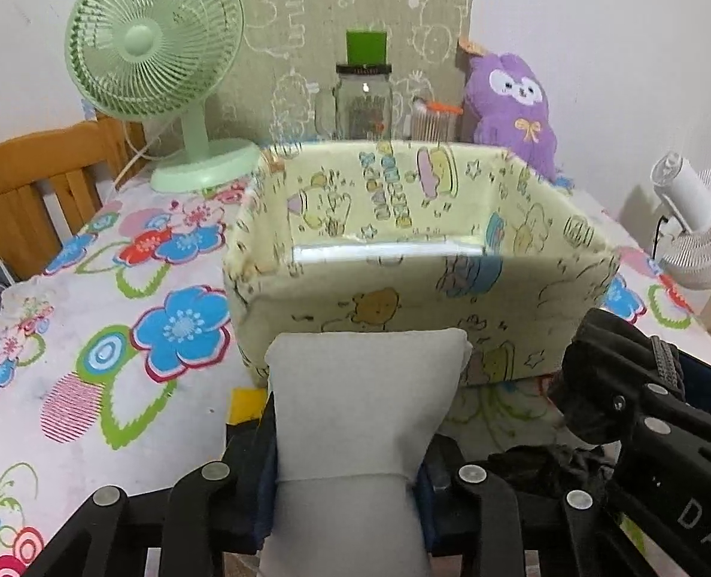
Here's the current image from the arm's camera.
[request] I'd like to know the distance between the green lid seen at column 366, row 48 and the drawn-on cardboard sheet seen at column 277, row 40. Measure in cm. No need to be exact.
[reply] 18 cm
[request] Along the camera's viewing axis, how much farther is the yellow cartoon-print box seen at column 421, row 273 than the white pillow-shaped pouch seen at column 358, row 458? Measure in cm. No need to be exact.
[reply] 6 cm
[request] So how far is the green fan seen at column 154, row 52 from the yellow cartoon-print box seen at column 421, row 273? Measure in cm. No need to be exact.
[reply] 36 cm
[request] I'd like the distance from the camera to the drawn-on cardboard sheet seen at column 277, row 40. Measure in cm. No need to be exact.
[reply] 47 cm
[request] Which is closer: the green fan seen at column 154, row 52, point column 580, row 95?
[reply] the green fan seen at column 154, row 52
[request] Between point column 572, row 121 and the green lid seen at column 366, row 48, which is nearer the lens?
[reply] the green lid seen at column 366, row 48
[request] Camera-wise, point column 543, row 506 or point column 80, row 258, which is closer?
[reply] point column 543, row 506
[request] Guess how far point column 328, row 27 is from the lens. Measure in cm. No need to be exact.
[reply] 47 cm
